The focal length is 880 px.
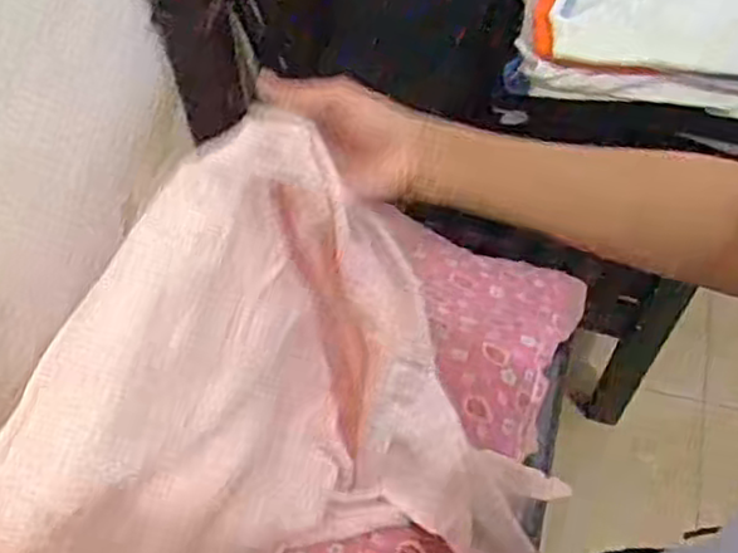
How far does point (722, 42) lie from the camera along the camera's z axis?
95.0 cm

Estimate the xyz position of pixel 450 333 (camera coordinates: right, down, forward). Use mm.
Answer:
(84, 59, 904)

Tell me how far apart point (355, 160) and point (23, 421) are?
0.25 meters

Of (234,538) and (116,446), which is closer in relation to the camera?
(116,446)

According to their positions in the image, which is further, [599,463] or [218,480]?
[599,463]

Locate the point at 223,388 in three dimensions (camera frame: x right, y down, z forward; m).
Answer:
(-0.099, 0.076, 0.606)

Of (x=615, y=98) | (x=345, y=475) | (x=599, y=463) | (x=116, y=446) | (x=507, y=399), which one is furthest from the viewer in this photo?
(x=599, y=463)

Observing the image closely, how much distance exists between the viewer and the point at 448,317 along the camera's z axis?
94.0 cm

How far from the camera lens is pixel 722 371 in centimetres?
143.7

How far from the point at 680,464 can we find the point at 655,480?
0.161 ft

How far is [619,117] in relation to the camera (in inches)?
39.34

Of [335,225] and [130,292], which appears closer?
[130,292]

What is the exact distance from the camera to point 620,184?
534 millimetres

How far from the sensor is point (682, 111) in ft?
3.22

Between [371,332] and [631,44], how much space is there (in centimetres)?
51.3

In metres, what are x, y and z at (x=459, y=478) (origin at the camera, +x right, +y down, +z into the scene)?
(0.078, 0.173, 0.759)

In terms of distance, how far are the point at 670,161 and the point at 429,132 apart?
15.4 cm

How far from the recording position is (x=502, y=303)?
99.0 centimetres

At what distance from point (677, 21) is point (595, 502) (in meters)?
0.81

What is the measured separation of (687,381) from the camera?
1.45 meters

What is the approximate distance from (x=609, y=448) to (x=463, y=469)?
78.4 centimetres

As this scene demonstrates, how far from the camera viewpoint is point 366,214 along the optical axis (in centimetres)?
60.7

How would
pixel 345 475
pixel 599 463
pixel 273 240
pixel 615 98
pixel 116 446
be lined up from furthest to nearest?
pixel 599 463 → pixel 615 98 → pixel 345 475 → pixel 273 240 → pixel 116 446
